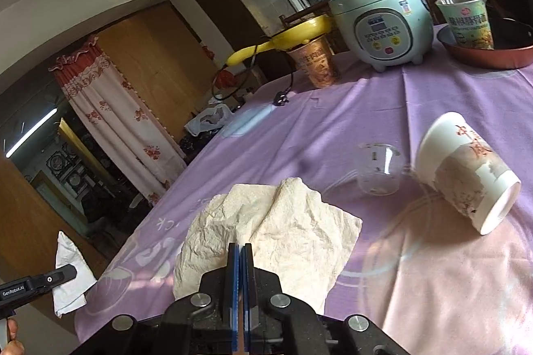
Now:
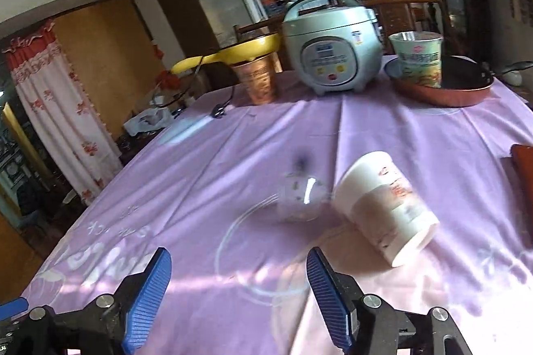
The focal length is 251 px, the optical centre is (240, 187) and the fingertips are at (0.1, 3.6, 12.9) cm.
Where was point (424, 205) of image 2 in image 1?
[505, 164]
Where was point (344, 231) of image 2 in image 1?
[426, 202]
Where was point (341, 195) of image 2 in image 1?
[422, 162]
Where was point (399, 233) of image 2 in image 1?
[486, 194]
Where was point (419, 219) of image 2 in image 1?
[504, 176]
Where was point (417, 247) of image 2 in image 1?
[501, 211]
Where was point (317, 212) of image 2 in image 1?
[397, 185]
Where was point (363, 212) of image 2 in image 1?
[447, 176]
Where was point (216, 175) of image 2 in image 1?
[287, 160]
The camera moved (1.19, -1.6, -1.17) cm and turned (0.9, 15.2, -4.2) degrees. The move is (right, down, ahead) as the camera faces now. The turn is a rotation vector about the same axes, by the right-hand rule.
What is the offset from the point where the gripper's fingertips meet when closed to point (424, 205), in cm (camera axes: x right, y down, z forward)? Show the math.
Same point in image 1: (505, 164)
Lens distortion: too large to triangulate
Estimated depth ≈ 15.0 cm
Right of the camera ≈ 13.8 cm
Down from the camera ≈ 1.4 cm
Offset = (right, down, depth) - fingertips = (13.8, 1.4, 15.0) - (0.1, 3.6, 12.9) = (13.7, -2.2, 2.1) cm
Would the fingertips close on that exact spot? no
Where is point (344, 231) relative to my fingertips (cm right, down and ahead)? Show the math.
Same point in image 1: (426, 202)
Lens distortion: too large to triangulate
Estimated depth ≈ 22.7 cm
Right of the camera ≈ 10.1 cm
Down from the camera ≈ 4.2 cm
Offset = (right, down, depth) - fingertips = (10.1, 4.2, 22.7) - (0.1, 3.6, 12.9) = (10.0, 0.6, 9.8) cm
Would the fingertips close on that exact spot? no
